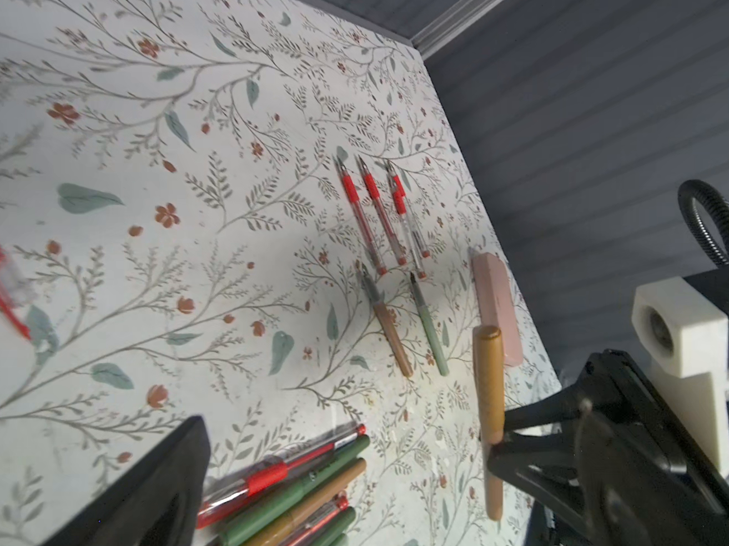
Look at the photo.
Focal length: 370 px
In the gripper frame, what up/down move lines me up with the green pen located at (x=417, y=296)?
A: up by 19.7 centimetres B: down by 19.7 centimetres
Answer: B
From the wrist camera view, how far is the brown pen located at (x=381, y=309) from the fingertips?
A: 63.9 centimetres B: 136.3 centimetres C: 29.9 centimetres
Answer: C
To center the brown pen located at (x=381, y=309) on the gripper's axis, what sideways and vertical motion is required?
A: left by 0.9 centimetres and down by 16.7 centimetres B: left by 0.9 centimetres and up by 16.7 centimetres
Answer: A
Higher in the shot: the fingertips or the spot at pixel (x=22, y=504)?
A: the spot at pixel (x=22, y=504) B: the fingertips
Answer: B
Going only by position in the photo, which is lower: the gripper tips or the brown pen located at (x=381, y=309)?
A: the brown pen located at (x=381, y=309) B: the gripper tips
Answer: B
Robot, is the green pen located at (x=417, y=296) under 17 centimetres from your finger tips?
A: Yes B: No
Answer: B
